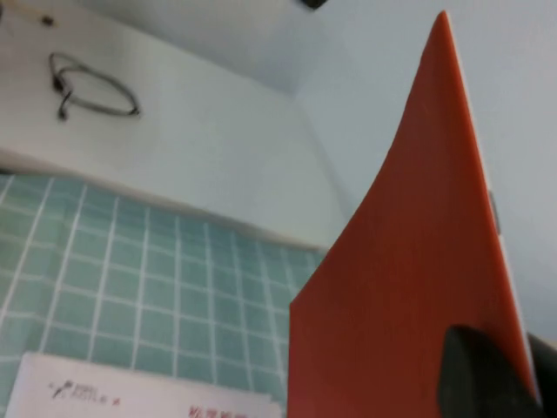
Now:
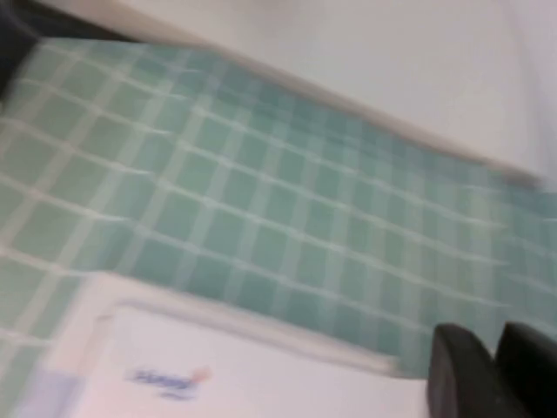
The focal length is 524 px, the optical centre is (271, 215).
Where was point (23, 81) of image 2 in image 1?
out of view
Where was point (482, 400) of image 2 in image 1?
on the gripper
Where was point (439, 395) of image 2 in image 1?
on the gripper
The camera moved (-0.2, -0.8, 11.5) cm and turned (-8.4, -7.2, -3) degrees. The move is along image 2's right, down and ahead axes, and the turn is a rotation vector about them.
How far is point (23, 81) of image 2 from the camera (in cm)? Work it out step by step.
In image 1: out of view, so can't triangulate
Depth ≈ 40.9 cm
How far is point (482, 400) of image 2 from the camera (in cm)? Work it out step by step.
In image 1: it moves with the camera, so can't triangulate
Depth ≈ 8.1 cm
